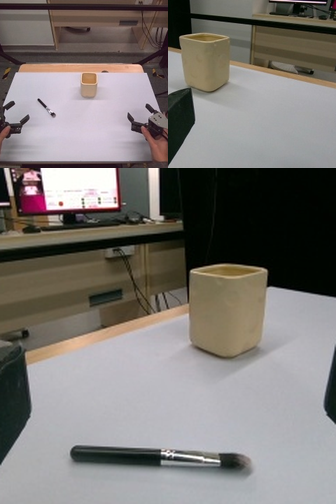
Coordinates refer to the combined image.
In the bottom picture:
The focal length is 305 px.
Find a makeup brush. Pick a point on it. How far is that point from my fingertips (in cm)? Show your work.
Where the fingertips would meet: pixel (170, 356), depth ≈ 11.4 cm
Makeup brush: pixel (160, 456), depth ≈ 23.7 cm
Ahead = object depth - fingertip depth = 23.7 - 11.4 = 12.3 cm
Right of the fingertips ≈ 0.3 cm
Down from the fingertips ≈ 8.7 cm
Distance = √(ahead² + right² + down²) = √(12.3² + 0.3² + 8.7²) = 15.1 cm
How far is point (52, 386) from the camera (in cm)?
36.2
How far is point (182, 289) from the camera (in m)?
2.077
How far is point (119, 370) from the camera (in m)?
0.390
